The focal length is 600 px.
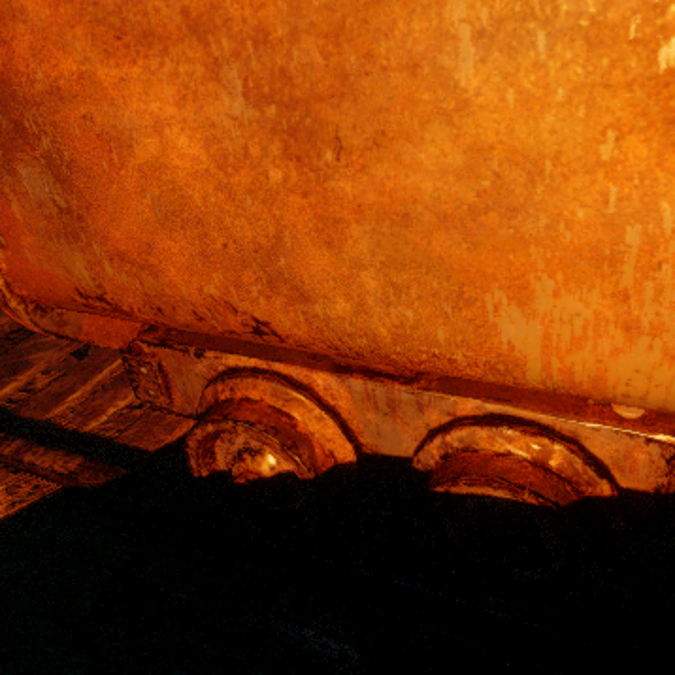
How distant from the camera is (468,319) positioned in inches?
30.3

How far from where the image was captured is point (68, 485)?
182 centimetres

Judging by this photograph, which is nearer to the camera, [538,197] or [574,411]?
[538,197]

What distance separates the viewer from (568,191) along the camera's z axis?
62cm

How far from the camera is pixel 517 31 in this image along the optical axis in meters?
0.56

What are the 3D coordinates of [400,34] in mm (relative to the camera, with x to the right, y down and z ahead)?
(68, -318, 611)

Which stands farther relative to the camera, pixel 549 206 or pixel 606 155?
pixel 549 206

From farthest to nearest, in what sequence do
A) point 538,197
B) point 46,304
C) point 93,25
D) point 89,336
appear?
point 89,336
point 46,304
point 93,25
point 538,197

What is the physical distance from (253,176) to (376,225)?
179mm

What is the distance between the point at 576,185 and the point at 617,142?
0.20 feet

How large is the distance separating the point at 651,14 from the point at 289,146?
421mm

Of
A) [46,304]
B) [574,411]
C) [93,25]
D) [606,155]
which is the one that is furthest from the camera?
[46,304]

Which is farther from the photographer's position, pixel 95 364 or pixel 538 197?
pixel 95 364

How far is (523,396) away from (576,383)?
39 cm

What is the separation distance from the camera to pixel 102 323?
1436 millimetres

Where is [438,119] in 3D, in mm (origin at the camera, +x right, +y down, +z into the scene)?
(112, -240, 643)

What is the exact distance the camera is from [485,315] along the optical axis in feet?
2.48

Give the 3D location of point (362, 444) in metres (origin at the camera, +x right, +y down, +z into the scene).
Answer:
(0.06, 0.24, 1.38)

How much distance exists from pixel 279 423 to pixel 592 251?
0.81 meters

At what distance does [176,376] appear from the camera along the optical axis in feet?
5.10

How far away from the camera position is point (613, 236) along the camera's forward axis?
2.05ft

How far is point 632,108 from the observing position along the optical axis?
0.55m

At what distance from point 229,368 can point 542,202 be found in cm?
96
